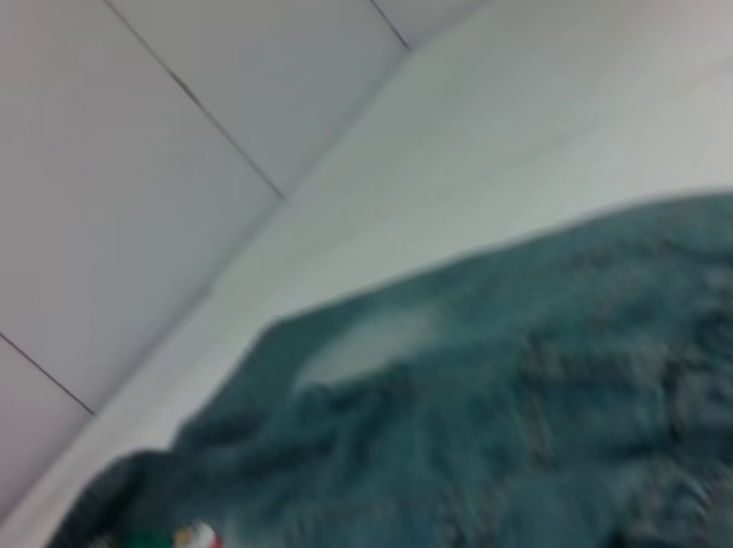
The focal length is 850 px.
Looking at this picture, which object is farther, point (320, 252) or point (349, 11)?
point (349, 11)

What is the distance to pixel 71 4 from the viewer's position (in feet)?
3.36

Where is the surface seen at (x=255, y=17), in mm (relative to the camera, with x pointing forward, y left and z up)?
(1183, 152, 351)

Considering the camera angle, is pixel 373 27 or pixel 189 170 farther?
pixel 373 27

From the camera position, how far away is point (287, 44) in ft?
3.98

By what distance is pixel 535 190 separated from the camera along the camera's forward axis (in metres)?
0.59

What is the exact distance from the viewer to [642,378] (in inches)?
13.50

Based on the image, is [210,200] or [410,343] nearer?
[410,343]

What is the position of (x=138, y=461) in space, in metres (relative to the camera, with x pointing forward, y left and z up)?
(0.627, 0.167, -0.138)

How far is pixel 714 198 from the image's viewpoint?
0.42 m

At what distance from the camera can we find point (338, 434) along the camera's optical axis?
468mm

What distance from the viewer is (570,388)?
0.37 m

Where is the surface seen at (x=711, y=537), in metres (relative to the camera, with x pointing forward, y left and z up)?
(0.272, -0.110, -0.085)

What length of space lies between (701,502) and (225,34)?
998 millimetres

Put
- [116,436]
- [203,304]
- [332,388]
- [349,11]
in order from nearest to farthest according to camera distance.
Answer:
[332,388], [116,436], [203,304], [349,11]

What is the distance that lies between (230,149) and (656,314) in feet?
2.75

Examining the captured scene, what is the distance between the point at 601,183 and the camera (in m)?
0.53

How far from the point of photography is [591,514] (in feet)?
1.01

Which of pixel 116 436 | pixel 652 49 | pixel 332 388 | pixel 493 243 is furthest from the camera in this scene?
pixel 116 436

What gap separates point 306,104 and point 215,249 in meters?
0.26

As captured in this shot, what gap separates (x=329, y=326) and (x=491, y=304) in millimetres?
188

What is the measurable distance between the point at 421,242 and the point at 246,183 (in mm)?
520

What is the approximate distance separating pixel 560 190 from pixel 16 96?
67.5 centimetres
